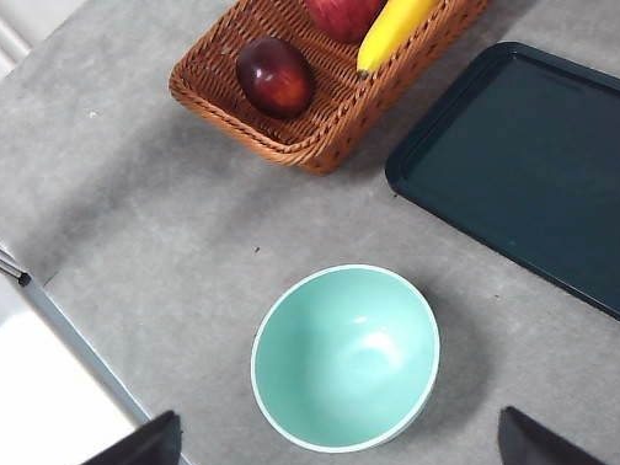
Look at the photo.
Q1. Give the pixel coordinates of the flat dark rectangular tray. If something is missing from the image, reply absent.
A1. (576, 185)

